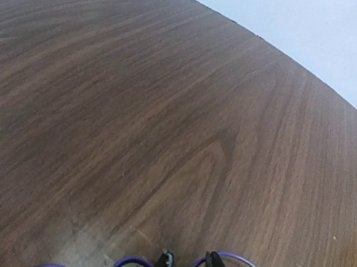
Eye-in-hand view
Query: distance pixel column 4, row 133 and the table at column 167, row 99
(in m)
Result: approximately 0.110 metres
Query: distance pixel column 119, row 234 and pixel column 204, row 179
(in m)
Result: approximately 0.058 metres
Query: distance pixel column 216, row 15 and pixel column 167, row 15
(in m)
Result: approximately 0.101 metres
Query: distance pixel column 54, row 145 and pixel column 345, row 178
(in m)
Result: approximately 0.233 metres
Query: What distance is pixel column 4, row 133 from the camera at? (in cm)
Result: approximately 11.3 centimetres
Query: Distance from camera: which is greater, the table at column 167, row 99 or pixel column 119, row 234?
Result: the table at column 167, row 99
